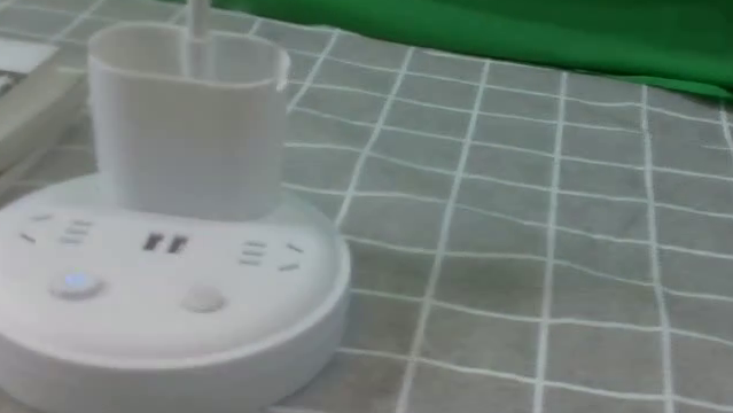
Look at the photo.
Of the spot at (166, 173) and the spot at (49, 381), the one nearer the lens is the spot at (49, 381).
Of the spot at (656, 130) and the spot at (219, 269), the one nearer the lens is the spot at (219, 269).
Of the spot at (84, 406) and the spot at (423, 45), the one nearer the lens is the spot at (84, 406).
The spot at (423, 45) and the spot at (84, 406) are 36.9cm apart.
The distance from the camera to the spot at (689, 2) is 59.6cm.
